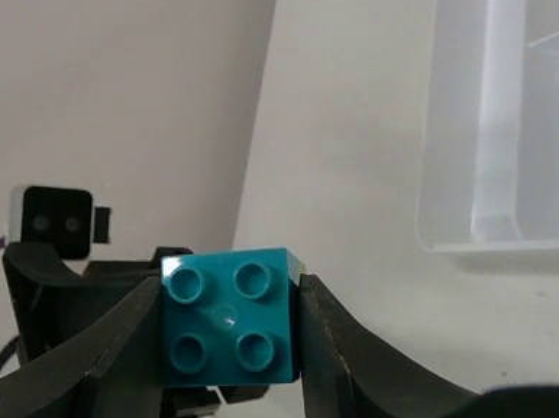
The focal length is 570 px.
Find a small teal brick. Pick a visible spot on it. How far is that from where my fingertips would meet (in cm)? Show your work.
Where the fingertips would meet: at (234, 287), depth ≈ 14.9 cm
Small teal brick: at (228, 303), depth ≈ 13.3 cm
Forward = object depth - fingertip depth = 13.3 - 14.9 = -1.6 cm
Right of the fingertips ≈ -0.1 cm
Down from the fingertips ≈ 0.1 cm
Distance = sqrt(forward^2 + right^2 + down^2) = sqrt((-1.6)^2 + (-0.1)^2 + 0.1^2) = 1.6 cm
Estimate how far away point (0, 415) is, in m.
0.064
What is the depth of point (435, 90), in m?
0.344
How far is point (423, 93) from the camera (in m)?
0.417
